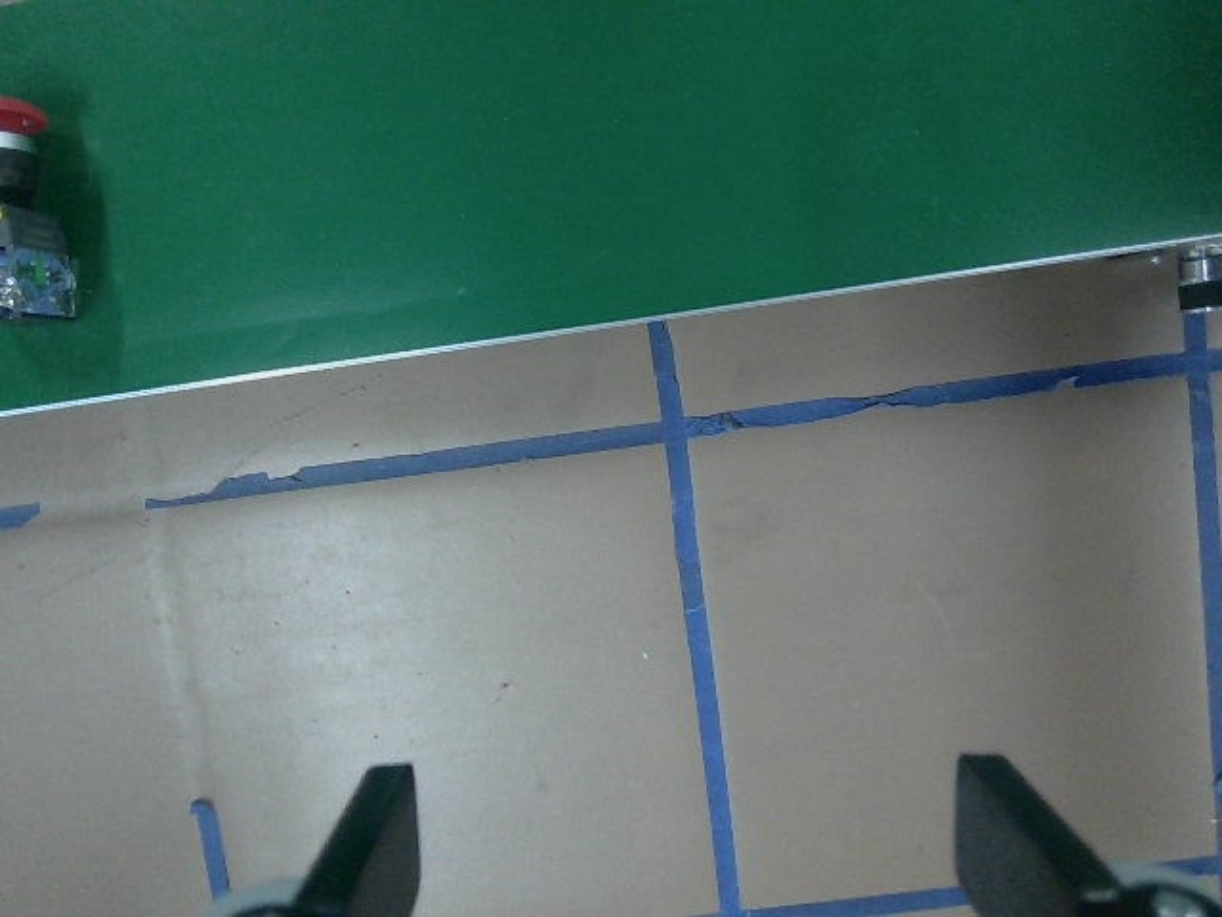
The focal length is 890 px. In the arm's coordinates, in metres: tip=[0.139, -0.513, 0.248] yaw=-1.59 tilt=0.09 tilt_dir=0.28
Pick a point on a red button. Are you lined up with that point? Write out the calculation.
Red button: pixel (20, 115)
Going straight down, the gripper lands at: (657, 568)
Error right in the picture ≈ -0.234 m
Error up in the picture ≈ 0.185 m
Picture right, in the arm's axes = (cos(yaw), sin(yaw)) = (cos(-1.59), sin(-1.59)) = (-0.019, -1.000)
Picture up, in the arm's axes = (-sin(yaw), cos(yaw)) = (1.000, -0.019)
Move = error right × picture right + error up × picture up = -0.234 × (-0.019, -1.000) + 0.185 × (1.000, -0.019) = (0.189, 0.230) m
Goal = tip + move = (0.139, -0.513) + (0.189, 0.230) = (0.328, -0.283) m
Length of the move = √(0.189² + 0.230²) = 0.298 m
Lined up (within 0.02 m)? 0.298 ≥ 0.02, so no
